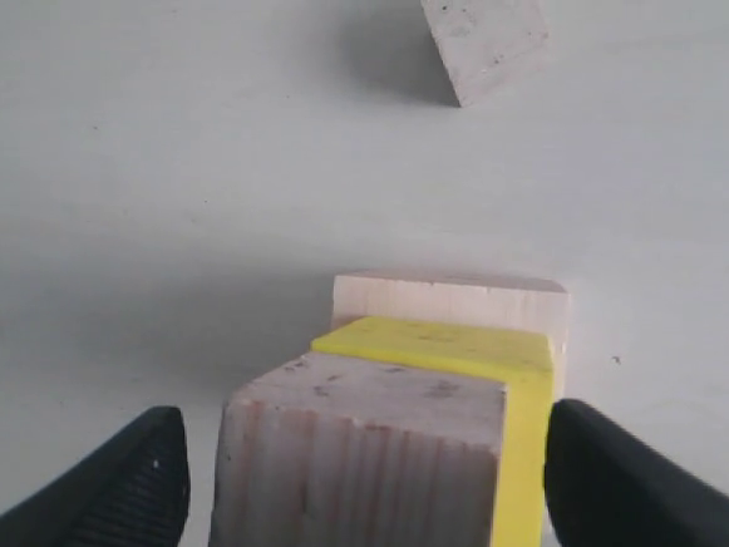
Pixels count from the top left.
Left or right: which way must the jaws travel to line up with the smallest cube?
right
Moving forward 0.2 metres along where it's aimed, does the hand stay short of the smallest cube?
no
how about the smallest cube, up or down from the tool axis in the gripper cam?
up
